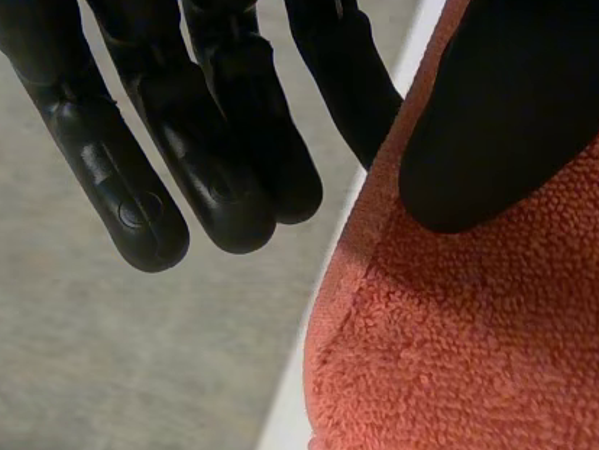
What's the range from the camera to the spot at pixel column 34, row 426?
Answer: I'd say 505 millimeters.
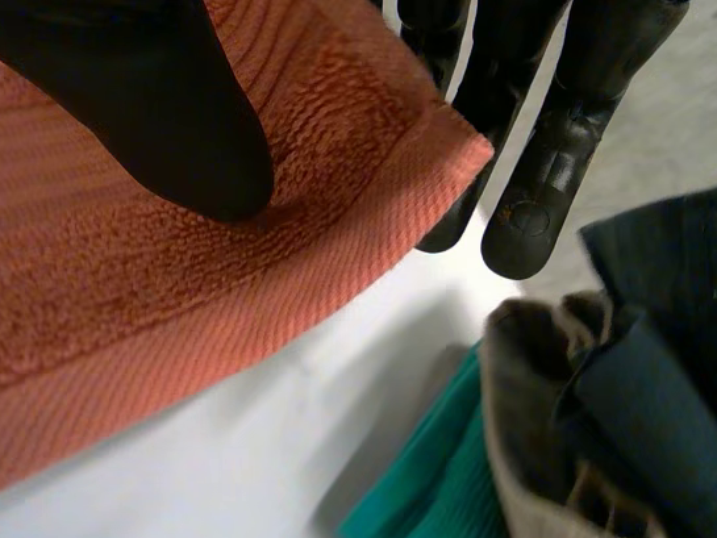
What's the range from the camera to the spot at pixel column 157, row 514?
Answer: I'd say 161 millimeters.
